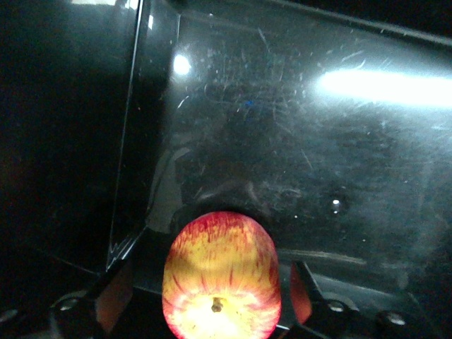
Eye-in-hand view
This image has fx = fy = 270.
Fingertips to the apple at [220, 276], what's the distance?
3.4 centimeters
